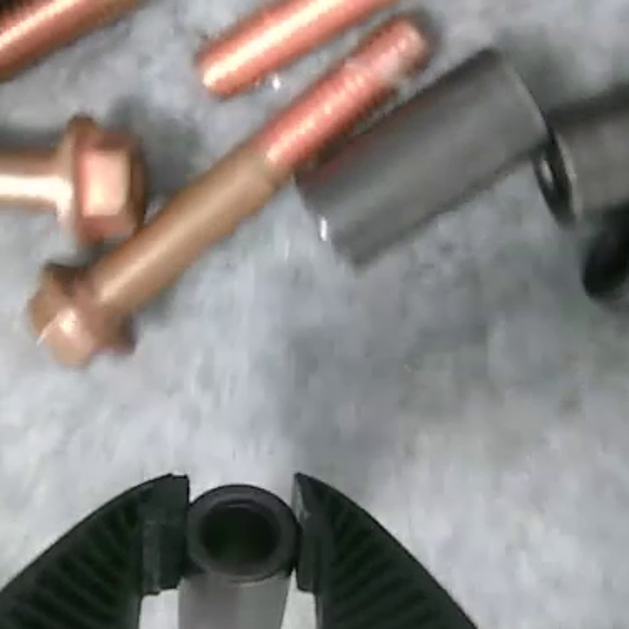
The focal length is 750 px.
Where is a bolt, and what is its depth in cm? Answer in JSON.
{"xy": [91, 181], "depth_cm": 11.0}
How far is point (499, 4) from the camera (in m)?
0.113
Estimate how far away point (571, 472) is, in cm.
15.2
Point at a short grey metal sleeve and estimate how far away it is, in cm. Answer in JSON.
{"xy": [474, 122], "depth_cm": 10.7}
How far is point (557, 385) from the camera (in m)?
0.143
